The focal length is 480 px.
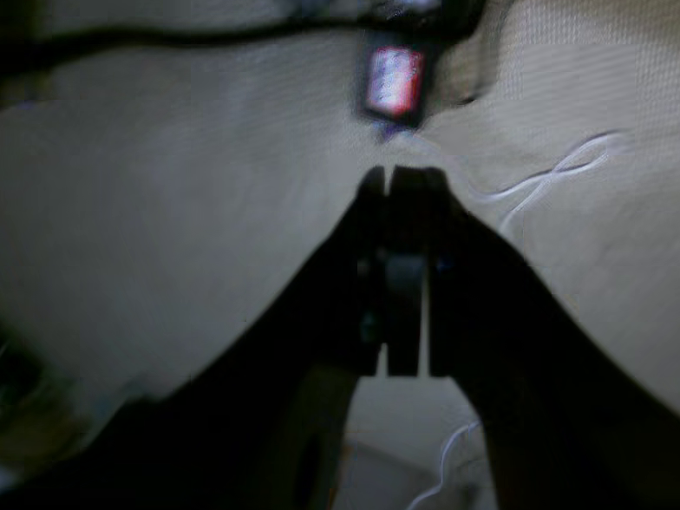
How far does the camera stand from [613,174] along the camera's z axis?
206 millimetres

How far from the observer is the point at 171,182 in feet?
0.96

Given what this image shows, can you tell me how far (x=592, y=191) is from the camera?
214 mm

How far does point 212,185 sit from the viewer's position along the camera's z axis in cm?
28.4

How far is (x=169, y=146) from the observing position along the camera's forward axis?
10.95 inches

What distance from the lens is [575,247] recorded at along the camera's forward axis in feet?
0.77

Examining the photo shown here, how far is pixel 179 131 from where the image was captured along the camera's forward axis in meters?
0.27

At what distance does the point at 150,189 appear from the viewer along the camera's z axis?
0.990ft

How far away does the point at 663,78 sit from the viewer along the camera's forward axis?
17.7cm
